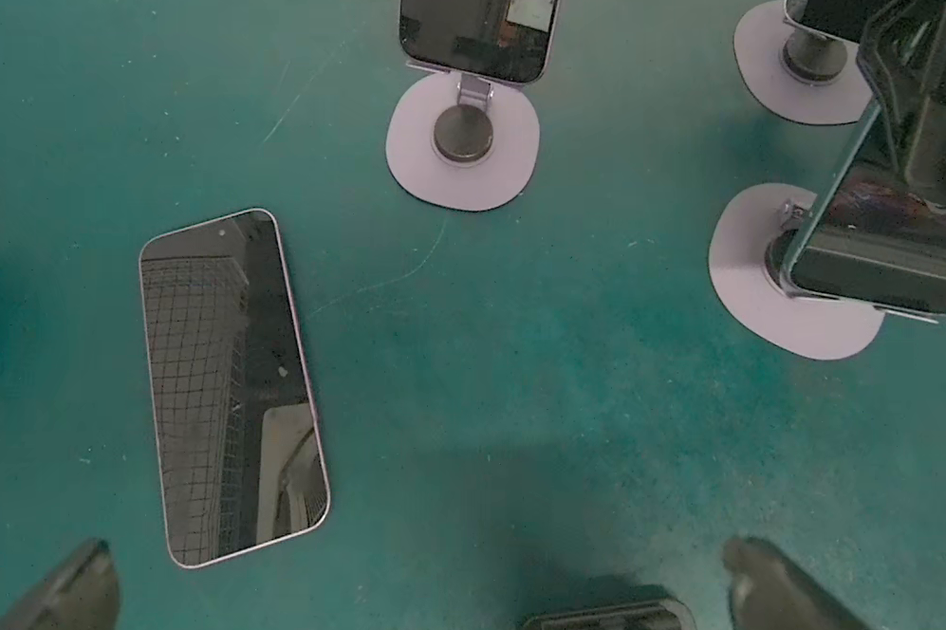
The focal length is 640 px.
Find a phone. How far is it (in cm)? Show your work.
Location: (244, 480)
Endpoints: (200, 223), (253, 549)
Size in pixels = sqrt((253 - 200)^2 + (549 - 223)^2) = 330 px
Real size ≈ 14.9 cm
Depth = focal length * real size / size in pixels = 640 * 14.9 / 330 = 28.9 cm
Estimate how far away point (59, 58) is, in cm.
38.4
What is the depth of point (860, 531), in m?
0.265
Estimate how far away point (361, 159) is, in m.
0.347
